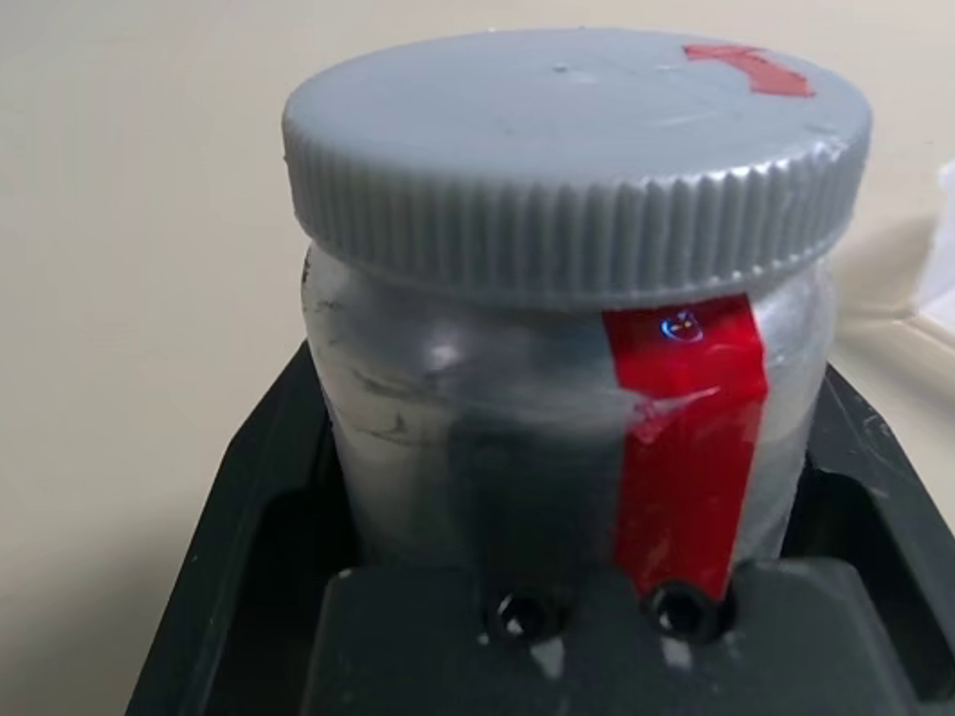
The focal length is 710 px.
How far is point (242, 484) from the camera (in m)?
0.08
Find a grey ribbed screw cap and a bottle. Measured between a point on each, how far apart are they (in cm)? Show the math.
Grey ribbed screw cap: pixel (581, 166), depth: about 5.7 cm
Bottle: pixel (568, 296), depth: about 5.9 cm
Difference in the image plane: about 1.0 cm
Depth difference = 5.9 - 5.7 = 0.2 cm
Straight-line distance = sqrt(difference in the image plane^2 + depth difference^2) = sqrt(1.0^2 + 0.2^2) = 1.0 cm
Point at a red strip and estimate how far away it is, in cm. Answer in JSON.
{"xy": [692, 356], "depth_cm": 6.2}
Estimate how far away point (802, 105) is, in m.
0.07
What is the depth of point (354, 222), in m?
0.06
